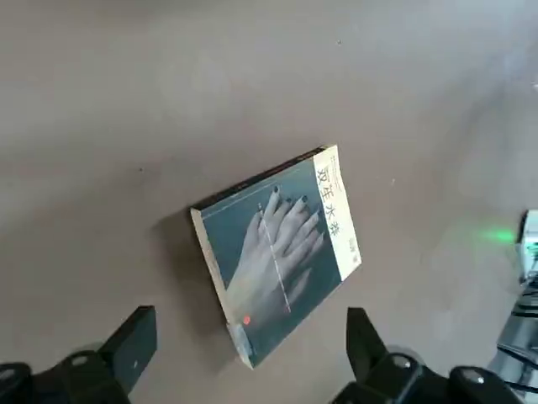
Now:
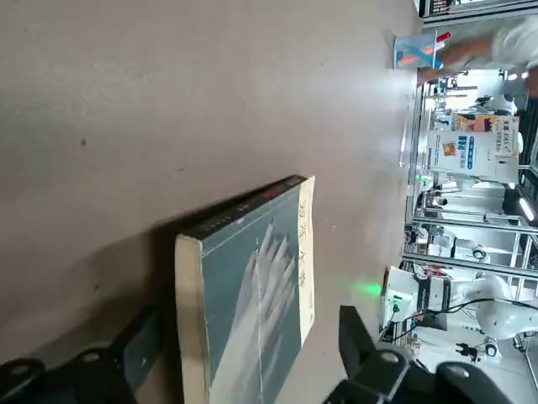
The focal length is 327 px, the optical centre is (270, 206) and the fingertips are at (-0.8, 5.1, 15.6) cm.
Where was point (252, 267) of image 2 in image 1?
[257, 223]
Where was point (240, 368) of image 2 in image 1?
[256, 285]
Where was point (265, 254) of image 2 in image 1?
[272, 213]
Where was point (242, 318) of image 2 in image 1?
[251, 254]
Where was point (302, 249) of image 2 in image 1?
[329, 205]
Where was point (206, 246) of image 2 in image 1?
[204, 213]
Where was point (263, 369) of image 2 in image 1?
[287, 289]
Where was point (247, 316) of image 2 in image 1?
[257, 253]
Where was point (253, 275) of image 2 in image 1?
[259, 228]
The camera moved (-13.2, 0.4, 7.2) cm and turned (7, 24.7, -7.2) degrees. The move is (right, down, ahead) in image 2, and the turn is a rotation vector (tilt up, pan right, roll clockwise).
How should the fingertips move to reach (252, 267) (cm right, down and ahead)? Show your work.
In image 1: (257, 223)
Lens distortion: small
Corrected for the turn = (257, 223) rotated by (-7, -24.7, 7.2) degrees = (97, 257)
Disparity in x = 97 - 252 = -155 px
Pixels from centre = 97 - 270 = -173 px
Depth = (focal length · move right - pixels from centre · move ahead) / disparity = (327 · (-13.2) - (-173) · 7.2) / (-155) = (-4316.4 - (-1245.6)) / (-155) = -3070.8 / (-155) = 19.8 cm
Right of the camera = (x - centre x) · depth / focal length = (252 - 270) · 19.8 / 327 = -1.1 cm
Down from the camera = (y - centre y) · depth / focal length = (267 - 206) · 19.8 / 327 = 3.7 cm
From the fingertips = (right, down, depth) - fingertips = (-1.1, 3.7, 19.8) - (-0.8, 5.1, 15.6) = (-0.3, -1.4, 4.2) cm
Would the fingertips close on that exact spot? no
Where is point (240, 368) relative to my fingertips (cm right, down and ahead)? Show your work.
In image 1: (256, 285)
Lens distortion: small
Corrected for the turn = (256, 285) rotated by (-7, -24.7, 7.2) degrees = (83, 330)
Disparity in x = 83 - 240 = -157 px
Pixels from centre = 83 - 270 = -187 px
Depth = (focal length · move right - pixels from centre · move ahead) / disparity = (327 · (-13.2) - (-187) · 7.2) / (-157) = (-4316.4 - (-1346.4)) / (-157) = -2970 / (-157) = 18.9 cm
Right of the camera = (x - centre x) · depth / focal length = (240 - 270) · 18.9 / 327 = -1.7 cm
Down from the camera = (y - centre y) · depth / focal length = (368 - 206) · 18.9 / 327 = 9.4 cm
From the fingertips = (right, down, depth) - fingertips = (-1.7, 9.4, 18.9) - (-0.8, 5.1, 15.6) = (-0.9, 4.3, 3.3) cm
Would the fingertips close on that exact spot? no
